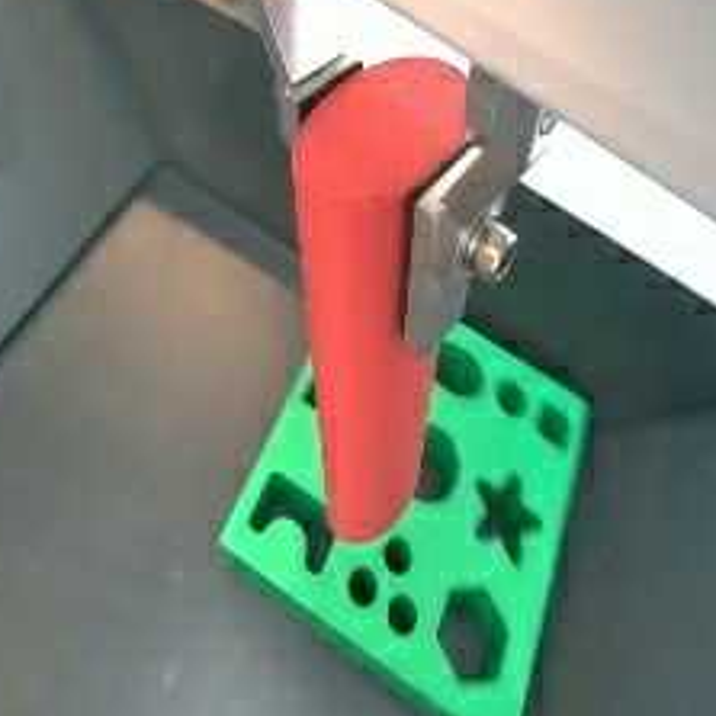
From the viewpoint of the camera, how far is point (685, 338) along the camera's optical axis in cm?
38.8

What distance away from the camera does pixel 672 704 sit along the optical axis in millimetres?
315

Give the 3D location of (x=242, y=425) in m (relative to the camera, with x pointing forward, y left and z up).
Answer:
(0.452, 0.105, -0.046)

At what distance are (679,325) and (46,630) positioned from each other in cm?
51.3

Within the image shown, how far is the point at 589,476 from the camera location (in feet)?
1.466

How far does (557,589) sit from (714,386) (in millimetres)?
173

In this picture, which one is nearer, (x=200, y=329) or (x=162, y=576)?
(x=162, y=576)

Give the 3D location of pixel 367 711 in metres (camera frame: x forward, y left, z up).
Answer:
(0.374, -0.007, -0.200)

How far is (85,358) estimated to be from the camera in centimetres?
46.1

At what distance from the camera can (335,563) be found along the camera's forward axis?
365 millimetres

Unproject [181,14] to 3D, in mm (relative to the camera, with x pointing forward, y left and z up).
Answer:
(456, 162, 236)

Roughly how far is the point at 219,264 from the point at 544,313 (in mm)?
319

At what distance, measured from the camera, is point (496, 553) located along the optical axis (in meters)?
0.381

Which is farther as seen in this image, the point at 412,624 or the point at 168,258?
the point at 168,258

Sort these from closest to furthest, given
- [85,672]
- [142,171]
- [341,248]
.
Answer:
[341,248]
[85,672]
[142,171]

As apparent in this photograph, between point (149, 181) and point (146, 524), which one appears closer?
point (146, 524)

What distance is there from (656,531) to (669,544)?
0.040 ft

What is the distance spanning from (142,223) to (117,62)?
12.8cm

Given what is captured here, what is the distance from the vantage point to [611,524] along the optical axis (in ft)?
1.338

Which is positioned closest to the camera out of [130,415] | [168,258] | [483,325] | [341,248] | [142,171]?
[341,248]

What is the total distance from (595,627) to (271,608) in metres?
0.248

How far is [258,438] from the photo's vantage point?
17.69 inches

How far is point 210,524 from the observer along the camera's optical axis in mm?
414
